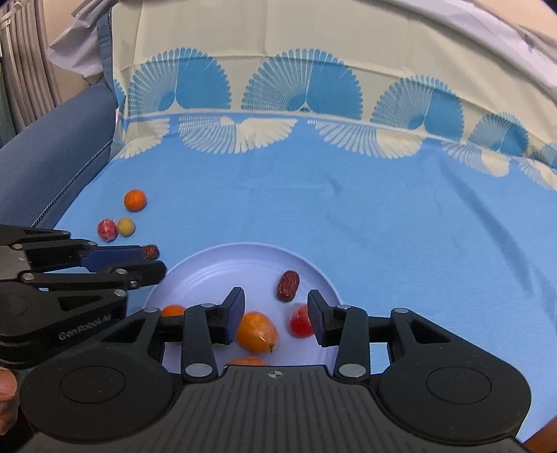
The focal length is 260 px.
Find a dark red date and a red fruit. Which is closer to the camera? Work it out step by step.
Dark red date: pixel (288, 286), depth ≈ 25.9 cm
Red fruit: pixel (107, 229), depth ≈ 31.5 cm
Depths: 25.9 < 31.5
Answer: dark red date
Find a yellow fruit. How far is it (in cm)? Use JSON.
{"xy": [125, 227], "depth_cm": 32.6}
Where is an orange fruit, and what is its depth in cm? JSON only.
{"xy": [257, 331], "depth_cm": 20.9}
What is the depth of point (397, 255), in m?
0.304
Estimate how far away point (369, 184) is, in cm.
40.5
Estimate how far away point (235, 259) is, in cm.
29.1
